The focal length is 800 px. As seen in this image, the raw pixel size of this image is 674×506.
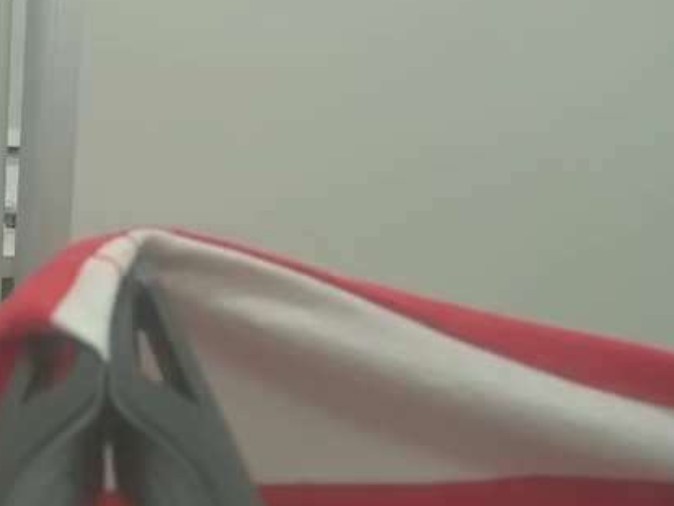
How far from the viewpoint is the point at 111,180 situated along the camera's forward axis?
0.512m

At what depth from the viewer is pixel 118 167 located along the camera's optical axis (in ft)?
1.684

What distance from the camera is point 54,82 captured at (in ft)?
1.557

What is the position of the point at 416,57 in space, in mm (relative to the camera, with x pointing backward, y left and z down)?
(-627, -58, -145)

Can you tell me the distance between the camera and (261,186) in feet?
1.883

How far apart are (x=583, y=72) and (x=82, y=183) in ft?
1.388

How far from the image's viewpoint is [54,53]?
18.59 inches

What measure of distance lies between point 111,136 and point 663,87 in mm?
483

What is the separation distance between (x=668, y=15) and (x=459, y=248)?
27.9 centimetres

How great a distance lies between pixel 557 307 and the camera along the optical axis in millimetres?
731

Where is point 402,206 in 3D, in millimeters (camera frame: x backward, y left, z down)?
(-639, -45, -35)

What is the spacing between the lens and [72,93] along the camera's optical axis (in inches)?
19.07

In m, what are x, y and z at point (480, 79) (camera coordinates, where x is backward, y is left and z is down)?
(-0.660, -0.106, -0.134)

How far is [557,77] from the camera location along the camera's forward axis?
2.288 ft

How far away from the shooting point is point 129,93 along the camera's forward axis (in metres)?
0.511

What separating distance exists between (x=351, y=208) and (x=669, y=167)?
0.310 metres
